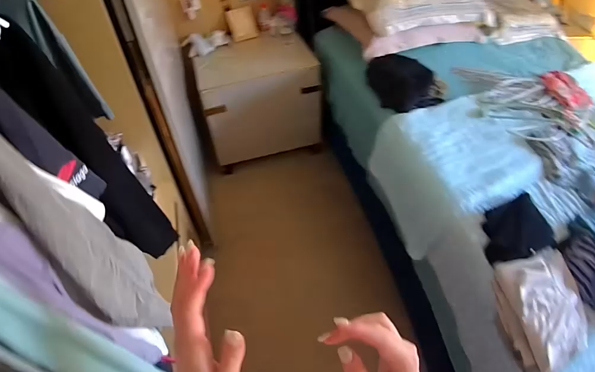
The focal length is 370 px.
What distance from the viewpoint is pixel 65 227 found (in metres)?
0.360

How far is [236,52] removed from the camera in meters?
1.751

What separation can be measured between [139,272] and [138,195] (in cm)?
24.8

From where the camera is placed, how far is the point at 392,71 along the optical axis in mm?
1432

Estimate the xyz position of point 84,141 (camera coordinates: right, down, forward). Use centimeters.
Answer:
(-42.3, -8.9, 64.3)

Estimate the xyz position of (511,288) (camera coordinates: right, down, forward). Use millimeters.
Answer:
(586, 266, 828)

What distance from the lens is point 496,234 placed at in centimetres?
95.9

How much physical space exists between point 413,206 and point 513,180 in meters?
0.378

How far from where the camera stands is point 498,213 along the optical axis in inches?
40.36

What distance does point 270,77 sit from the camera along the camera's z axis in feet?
5.625

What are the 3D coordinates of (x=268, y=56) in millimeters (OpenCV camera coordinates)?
(-127, -657, 1785)

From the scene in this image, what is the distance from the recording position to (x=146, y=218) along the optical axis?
0.805 m

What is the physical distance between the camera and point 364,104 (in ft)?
4.689

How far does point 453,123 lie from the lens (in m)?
1.285
